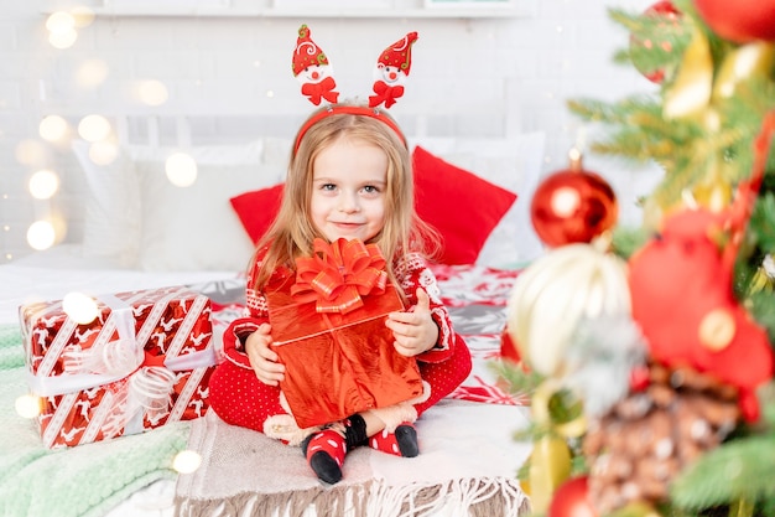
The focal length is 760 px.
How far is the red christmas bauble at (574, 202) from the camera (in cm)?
47.1
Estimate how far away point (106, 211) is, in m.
2.32
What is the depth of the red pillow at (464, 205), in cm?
215.6
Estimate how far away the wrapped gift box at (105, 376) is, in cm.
115.1
